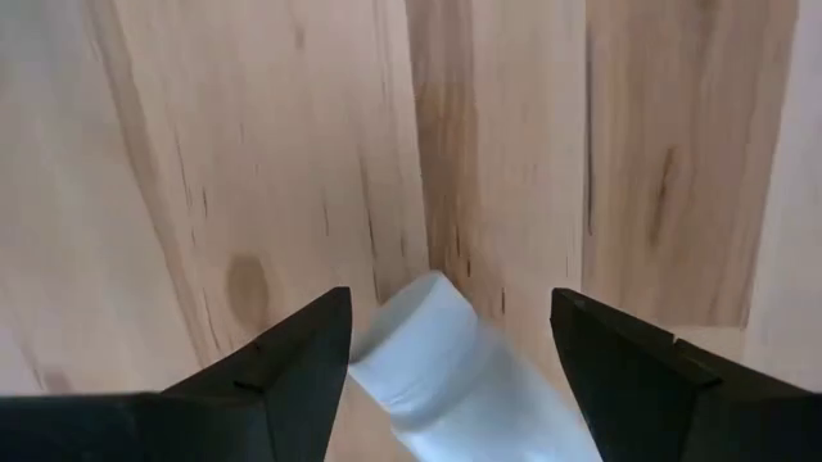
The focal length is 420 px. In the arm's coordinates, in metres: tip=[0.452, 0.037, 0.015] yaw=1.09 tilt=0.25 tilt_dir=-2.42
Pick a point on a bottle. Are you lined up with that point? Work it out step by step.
Bottle: at (475, 408)
Going straight down, the gripper lands at: (462, 293)
Error right in the image ≈ 0.006 m
Error up in the image ≈ -0.027 m
Image right, in the arm's axes = (cos(yaw), sin(yaw)) = (cos(1.09), sin(1.09)) = (0.462, 0.887)
Image up, in the arm's axes = (-sin(yaw), cos(yaw)) = (-0.887, 0.462)
Move = error right × image right + error up × image up = 0.006 × (0.462, 0.887) + (-0.027) × (-0.887, 0.462) = (0.027, -0.007) m
New position = tip + move = (0.452, 0.037) + (0.027, -0.007) = (0.479, 0.030) m
Length of the move = √(0.027² + (-0.007)²) = 0.028 m
Lined up (within 0.02 m)? 0.028 ≥ 0.02, so no
